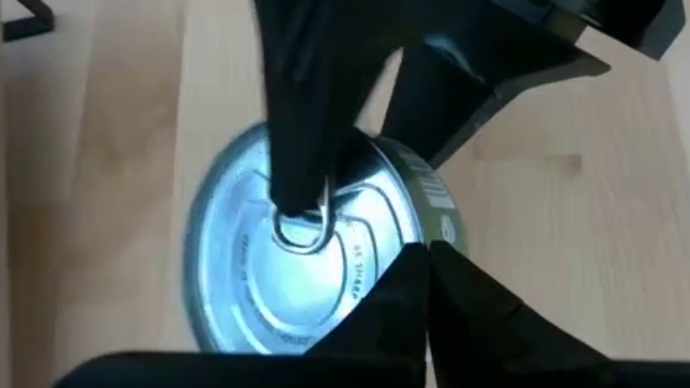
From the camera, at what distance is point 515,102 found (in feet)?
0.70

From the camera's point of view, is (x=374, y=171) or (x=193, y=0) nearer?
(x=374, y=171)

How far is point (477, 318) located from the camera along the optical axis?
0.226 feet

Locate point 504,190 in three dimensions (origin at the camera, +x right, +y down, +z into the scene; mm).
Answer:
(71, -2, 206)

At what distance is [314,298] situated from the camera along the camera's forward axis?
4.53 inches

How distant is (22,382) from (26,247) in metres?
0.06

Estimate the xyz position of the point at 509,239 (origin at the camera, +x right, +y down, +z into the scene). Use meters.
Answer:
(0.071, 0.020, 0.200)

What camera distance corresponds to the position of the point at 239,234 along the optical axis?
0.409 ft

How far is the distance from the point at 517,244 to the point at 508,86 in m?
0.09

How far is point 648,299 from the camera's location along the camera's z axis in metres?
0.19

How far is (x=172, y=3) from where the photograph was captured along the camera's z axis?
9.75 inches

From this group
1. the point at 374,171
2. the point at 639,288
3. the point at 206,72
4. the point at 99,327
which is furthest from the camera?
the point at 206,72

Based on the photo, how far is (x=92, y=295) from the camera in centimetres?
21.3

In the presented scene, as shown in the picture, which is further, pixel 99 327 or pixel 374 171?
pixel 99 327

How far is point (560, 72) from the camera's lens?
0.12 m

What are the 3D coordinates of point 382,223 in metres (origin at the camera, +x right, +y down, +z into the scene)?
(0.009, 0.007, 0.110)

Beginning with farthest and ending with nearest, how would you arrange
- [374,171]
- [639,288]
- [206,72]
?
[206,72] > [639,288] > [374,171]

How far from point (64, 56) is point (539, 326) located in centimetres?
26.1

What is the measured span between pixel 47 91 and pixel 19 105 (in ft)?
0.05

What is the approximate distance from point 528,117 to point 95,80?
211 mm

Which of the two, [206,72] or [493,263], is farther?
[206,72]

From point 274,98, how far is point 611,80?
7.01 inches

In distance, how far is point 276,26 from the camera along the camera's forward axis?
102 mm
